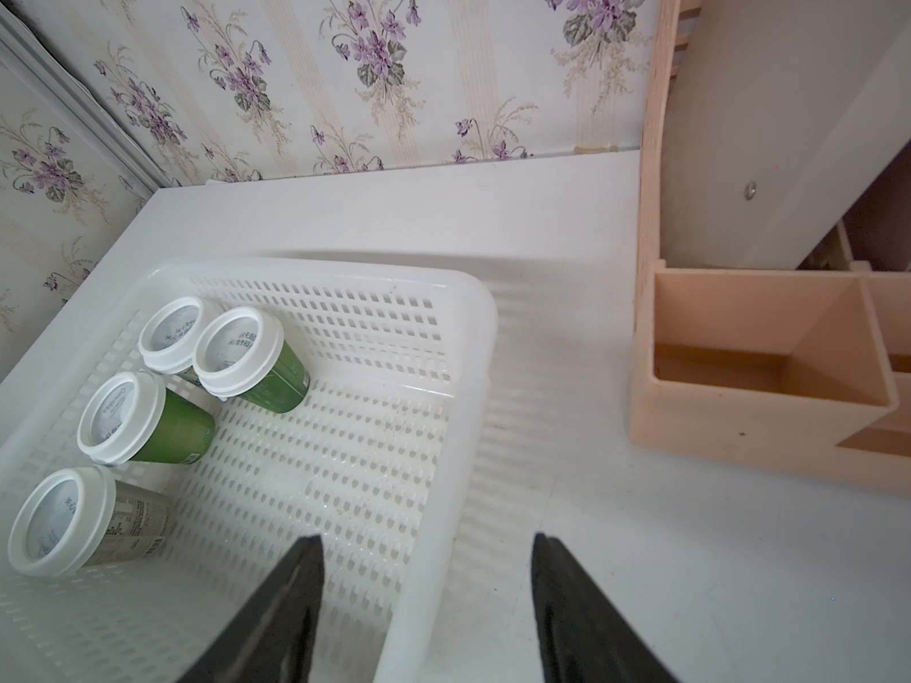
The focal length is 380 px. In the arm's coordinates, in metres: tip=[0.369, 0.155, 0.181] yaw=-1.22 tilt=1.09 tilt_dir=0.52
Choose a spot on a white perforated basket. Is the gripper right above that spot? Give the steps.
White perforated basket: at (484, 354)
Where the gripper would land: (507, 594)
Gap right in the picture ≈ 0.012 m (measured in the arm's xy plane; from this camera angle, the point appears left of the landing spot)
Gap up in the picture ≈ 0.096 m
Picture right, in the arm's axes = (cos(yaw), sin(yaw)) = (cos(-1.22), sin(-1.22)) = (0.344, -0.939)
Picture up, in the arm's axes = (-sin(yaw), cos(yaw)) = (0.939, 0.344)
Move = gap right × picture right + gap up × picture up = 0.012 × (0.344, -0.939) + 0.096 × (0.939, 0.344) = (0.094, 0.022) m
Target = tip + move = (0.369, 0.155) + (0.094, 0.022) = (0.463, 0.177) m
Distance to move = √(0.094² + 0.022²) = 0.097 m
Lined up (within 0.02 m)? 0.097 ≥ 0.02, so no
